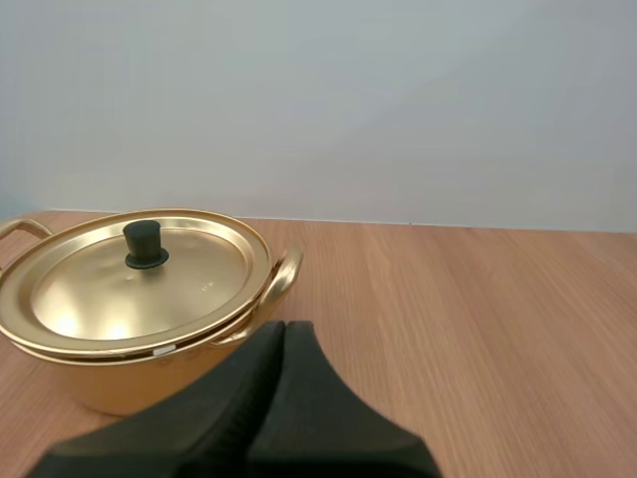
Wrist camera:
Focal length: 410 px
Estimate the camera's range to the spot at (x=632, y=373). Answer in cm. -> 30.5 centimetres.
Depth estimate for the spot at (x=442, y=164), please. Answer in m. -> 0.470 metres.
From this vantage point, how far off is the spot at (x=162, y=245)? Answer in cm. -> 29.6 centimetres.
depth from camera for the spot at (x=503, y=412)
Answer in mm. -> 271 millimetres.
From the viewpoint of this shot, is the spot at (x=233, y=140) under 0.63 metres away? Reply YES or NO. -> YES.
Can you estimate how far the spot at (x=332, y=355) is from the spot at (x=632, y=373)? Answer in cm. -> 23.2 centimetres.
